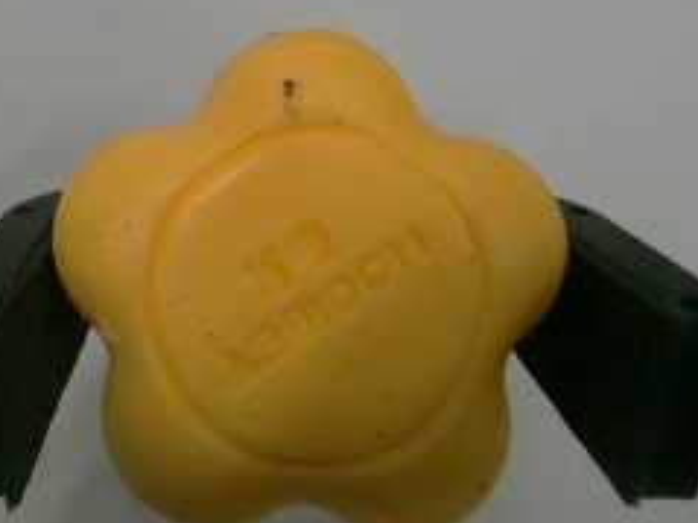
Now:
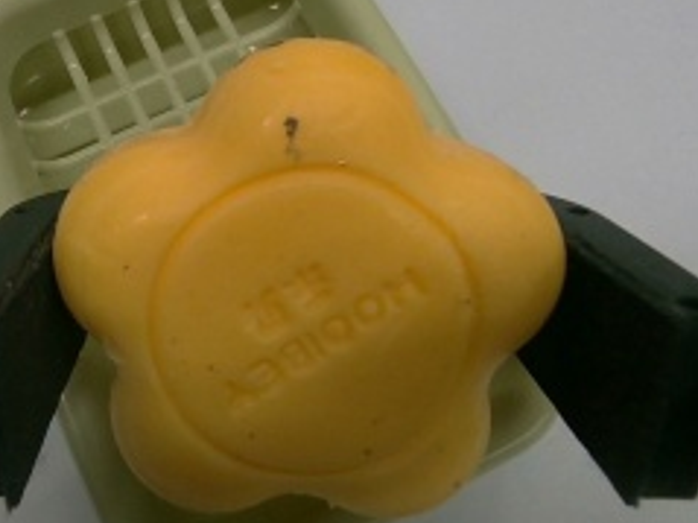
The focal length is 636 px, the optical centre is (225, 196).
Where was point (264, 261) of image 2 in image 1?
moved
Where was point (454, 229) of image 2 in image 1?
moved
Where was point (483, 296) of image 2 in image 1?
moved
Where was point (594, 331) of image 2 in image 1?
on the gripper
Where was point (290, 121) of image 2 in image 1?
moved
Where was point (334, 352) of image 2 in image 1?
moved
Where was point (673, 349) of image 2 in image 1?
on the gripper
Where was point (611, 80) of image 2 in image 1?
out of view
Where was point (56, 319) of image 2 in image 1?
on the gripper
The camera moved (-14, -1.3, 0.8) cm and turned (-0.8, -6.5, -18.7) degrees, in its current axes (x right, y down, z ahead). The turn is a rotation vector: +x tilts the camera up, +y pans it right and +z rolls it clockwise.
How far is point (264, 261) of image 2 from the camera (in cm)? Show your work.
Match in image 1: it moved, so can't triangulate
Depth ≈ 6.7 cm
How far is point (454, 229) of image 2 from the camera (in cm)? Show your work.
Match in image 1: it moved, so can't triangulate
Depth ≈ 6.7 cm
